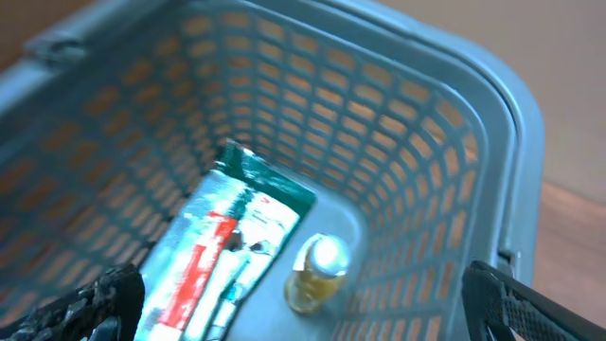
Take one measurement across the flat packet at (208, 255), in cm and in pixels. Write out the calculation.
Actual span ≈ 12.1 cm
Edge pixels: (169, 228), (253, 287)
Span in pixels = sqrt((253 - 169)^2 + (287 - 228)^2) = 103 px
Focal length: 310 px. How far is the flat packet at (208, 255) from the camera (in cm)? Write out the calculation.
Distance = focal length * actual span / span in pixels = 310 * 12.1 / 103 = 36.4 cm
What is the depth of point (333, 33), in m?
0.255
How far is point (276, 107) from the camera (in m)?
0.346
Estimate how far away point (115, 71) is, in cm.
21.8
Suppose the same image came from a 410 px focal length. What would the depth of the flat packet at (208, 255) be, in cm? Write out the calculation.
Distance = focal length * actual span / span in pixels = 410 * 12.1 / 103 = 48.2 cm
